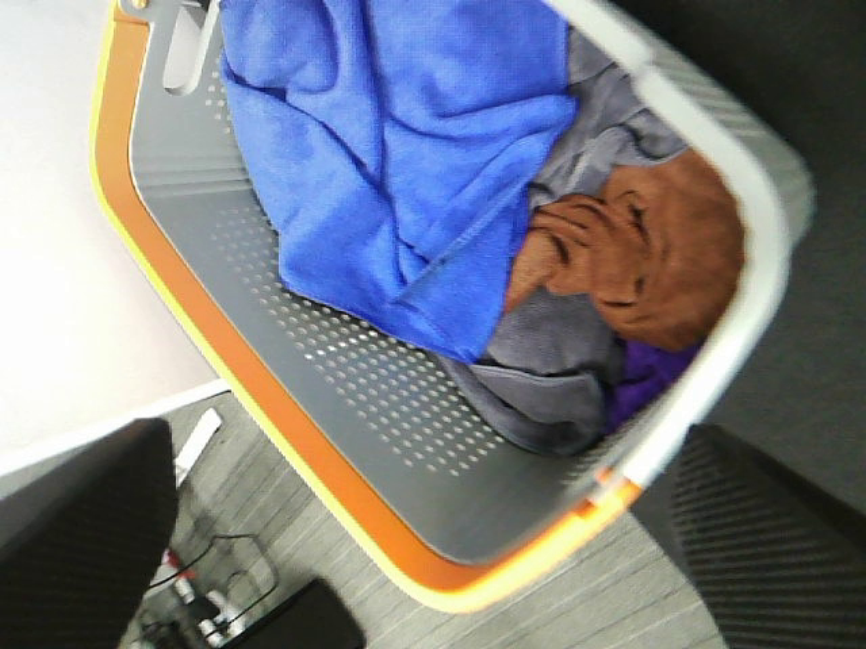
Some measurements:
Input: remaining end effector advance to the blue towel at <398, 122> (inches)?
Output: The approach-axis offset between the TCP and the blue towel at <398, 122> is 13.2 in.
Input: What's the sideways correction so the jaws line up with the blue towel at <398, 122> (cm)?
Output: Centering the tool tip on the blue towel at <398, 122> calls for a sideways translation of 1.5 cm left.
